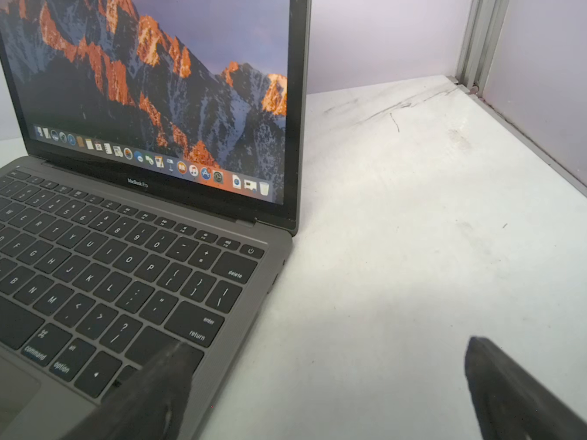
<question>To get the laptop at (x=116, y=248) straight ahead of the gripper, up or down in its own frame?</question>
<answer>down</answer>
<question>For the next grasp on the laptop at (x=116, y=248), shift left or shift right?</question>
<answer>left</answer>
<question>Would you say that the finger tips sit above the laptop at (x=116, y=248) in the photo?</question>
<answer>no</answer>
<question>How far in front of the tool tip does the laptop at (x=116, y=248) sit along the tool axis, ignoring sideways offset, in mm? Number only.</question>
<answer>104</answer>
